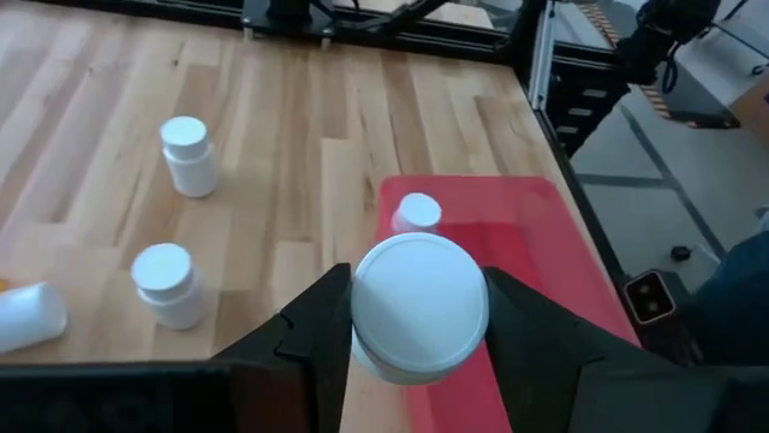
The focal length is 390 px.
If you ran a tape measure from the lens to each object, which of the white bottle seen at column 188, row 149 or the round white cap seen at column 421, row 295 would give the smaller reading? the round white cap
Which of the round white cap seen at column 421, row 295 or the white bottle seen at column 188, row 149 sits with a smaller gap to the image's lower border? the round white cap
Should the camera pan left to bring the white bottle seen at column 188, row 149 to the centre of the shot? yes
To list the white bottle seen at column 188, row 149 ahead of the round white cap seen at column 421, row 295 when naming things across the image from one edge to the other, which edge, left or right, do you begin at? left
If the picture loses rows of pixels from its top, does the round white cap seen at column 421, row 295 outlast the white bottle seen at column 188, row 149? yes
